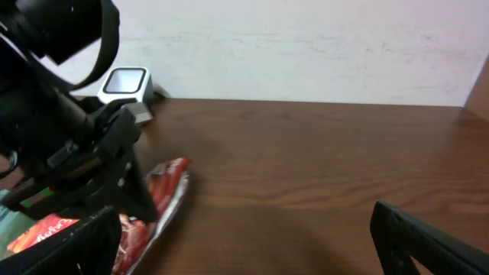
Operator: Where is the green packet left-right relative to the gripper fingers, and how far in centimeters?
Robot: left 23.0 centimetres
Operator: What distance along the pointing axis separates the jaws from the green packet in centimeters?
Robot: about 11.7 centimetres
